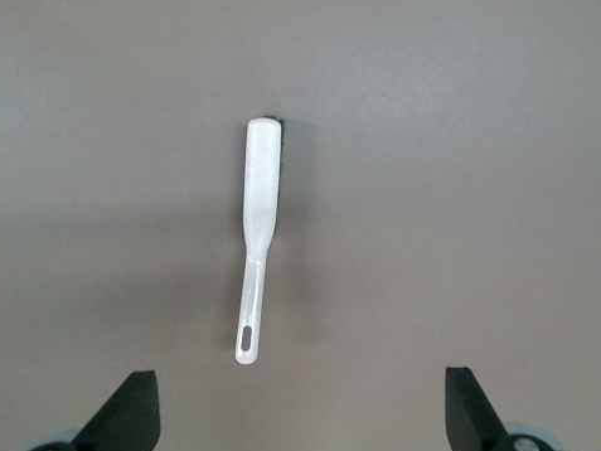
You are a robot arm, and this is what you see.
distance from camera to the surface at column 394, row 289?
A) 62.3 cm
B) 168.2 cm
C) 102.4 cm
A
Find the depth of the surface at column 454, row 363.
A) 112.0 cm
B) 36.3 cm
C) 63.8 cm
C
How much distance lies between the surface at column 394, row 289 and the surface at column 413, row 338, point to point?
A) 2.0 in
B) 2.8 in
B
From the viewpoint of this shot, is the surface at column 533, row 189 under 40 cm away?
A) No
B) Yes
A
